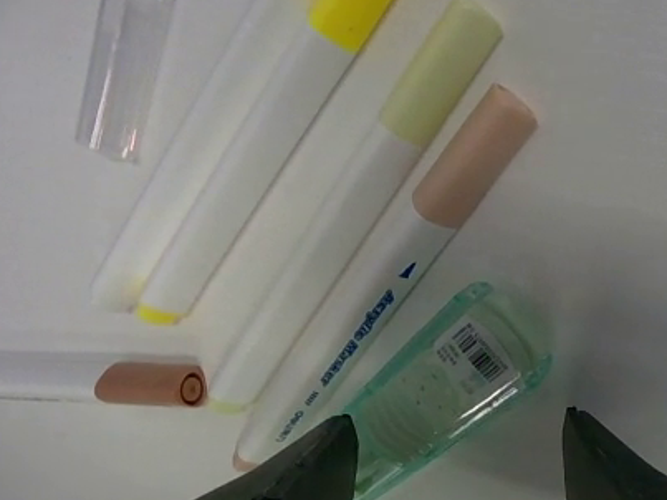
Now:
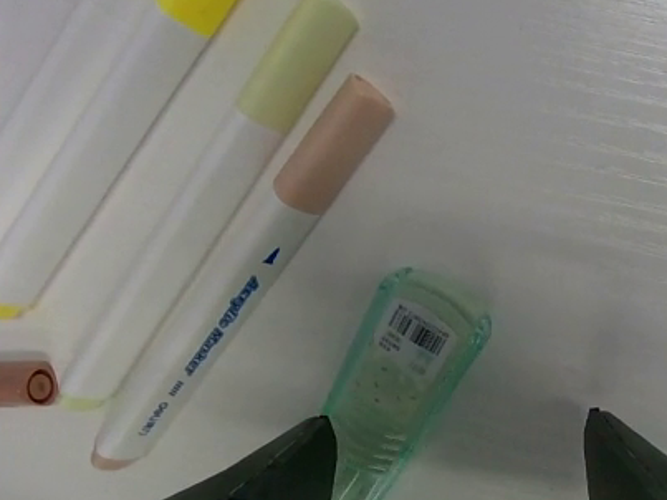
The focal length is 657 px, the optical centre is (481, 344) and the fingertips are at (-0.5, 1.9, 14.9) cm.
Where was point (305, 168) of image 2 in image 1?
[443, 181]
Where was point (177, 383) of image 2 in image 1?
[313, 393]
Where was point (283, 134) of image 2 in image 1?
[423, 148]
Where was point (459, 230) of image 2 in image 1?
[597, 245]
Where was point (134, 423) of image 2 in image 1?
[272, 429]
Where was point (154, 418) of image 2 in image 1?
[290, 425]
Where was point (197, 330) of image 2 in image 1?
[334, 341]
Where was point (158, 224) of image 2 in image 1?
[301, 237]
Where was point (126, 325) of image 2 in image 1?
[268, 334]
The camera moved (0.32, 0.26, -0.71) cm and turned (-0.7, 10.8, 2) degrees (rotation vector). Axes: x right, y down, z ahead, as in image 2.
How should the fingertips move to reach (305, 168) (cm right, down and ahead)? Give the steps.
Same point in image 1: (443, 181)
Lens distortion: small
With the camera's turn undone = (443, 181) rotated by (0.7, -10.8, -2) degrees = (309, 171)
Disparity in x = 309 − 305 = 4 px, too small to triangulate
Depth by eye ≈ 14.5 cm
Right of the camera = (x − centre x) × depth / focal length = (305 − 481) × 14.5 / 657 = -3.9 cm
Down from the camera = (y − centre y) × depth / focal length = (168 − 344) × 14.5 / 657 = -3.9 cm
Offset = (right, down, depth) − fingertips = (-3.9, -3.9, 14.5) − (-0.5, 1.9, 14.9) = (-3.4, -5.8, -0.4) cm
Is that point where the fingertips would close? no
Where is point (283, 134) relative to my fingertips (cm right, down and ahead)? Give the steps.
Same point in image 1: (423, 148)
Lens distortion: small
With the camera's turn undone = (423, 148) rotated by (0.7, -10.8, -2) degrees = (287, 136)
Disparity in x = 287 − 283 = 4 px, too small to triangulate
Depth by eye ≈ 14.6 cm
Right of the camera = (x − centre x) × depth / focal length = (283 − 481) × 14.6 / 657 = -4.4 cm
Down from the camera = (y − centre y) × depth / focal length = (134 − 344) × 14.6 / 657 = -4.7 cm
Offset = (right, down, depth) − fingertips = (-4.4, -4.7, 14.6) − (-0.5, 1.9, 14.9) = (-3.9, -6.6, -0.3) cm
Is that point where the fingertips would close? no
